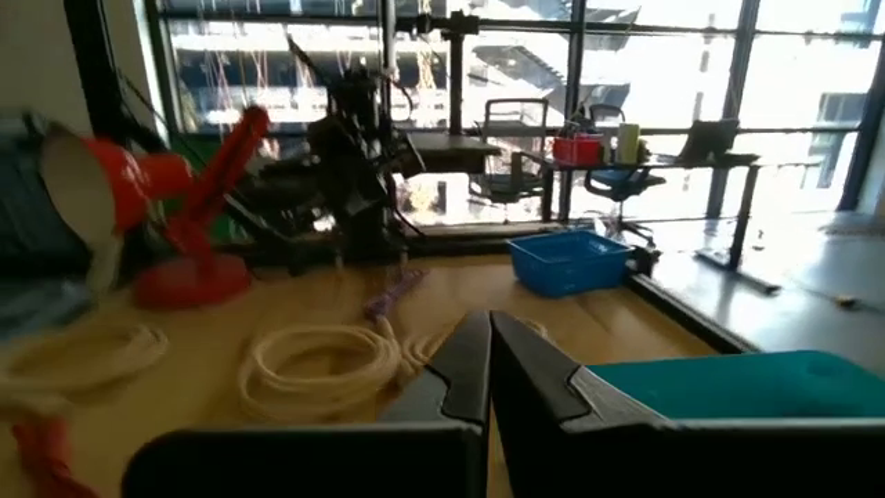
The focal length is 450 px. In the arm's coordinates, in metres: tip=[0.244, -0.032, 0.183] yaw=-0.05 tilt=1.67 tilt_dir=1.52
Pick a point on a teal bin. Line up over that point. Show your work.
Teal bin: at (806, 385)
Spot straight below the gripper: below the picture
Offset right in the picture ≈ 0.257 m
Offset up in the picture ≈ 0.196 m
Picture right, in the arm's axes = (cos(yaw), sin(yaw)) = (cos(-0.05), sin(-0.05)) = (0.999, -0.050)
Picture up, in the arm's axes = (-sin(yaw), cos(yaw)) = (0.050, 0.999)
Move = offset right × picture right + offset up × picture up = 0.257 × (0.999, -0.050) + 0.196 × (0.050, 0.999) = (0.267, 0.183) m
New position = tip + move = (0.244, -0.032) + (0.267, 0.183) = (0.511, 0.151) m
Length of the move = √(0.267² + 0.183²) = 0.324 m
Already lined up (within 0.02 m)? 0.324 ≥ 0.02, so no
